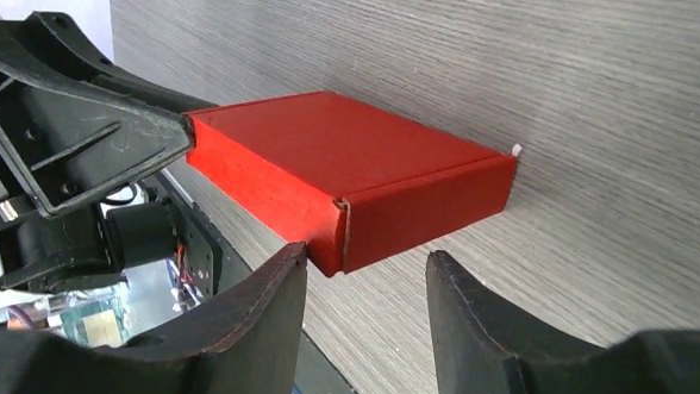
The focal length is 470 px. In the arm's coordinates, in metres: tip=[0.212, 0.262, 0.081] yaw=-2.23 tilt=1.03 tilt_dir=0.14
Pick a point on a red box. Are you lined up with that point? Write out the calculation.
Red box: pixel (347, 176)
Where the gripper would land if it went straight down: (365, 255)
Error right in the picture ≈ -0.008 m
Error up in the picture ≈ 0.024 m
Picture right, in the arm's axes = (cos(yaw), sin(yaw)) = (cos(-2.23), sin(-2.23)) = (-0.612, -0.790)
Picture up, in the arm's axes = (-sin(yaw), cos(yaw)) = (0.790, -0.612)
Move = error right × picture right + error up × picture up = -0.008 × (-0.612, -0.790) + 0.024 × (0.790, -0.612) = (0.024, -0.008) m
Goal = tip + move = (0.212, 0.262) + (0.024, -0.008) = (0.236, 0.254) m
Length of the move = √(0.024² + (-0.008)²) = 0.025 m
Lined up (within 0.02 m)? 0.025 ≥ 0.02, so no
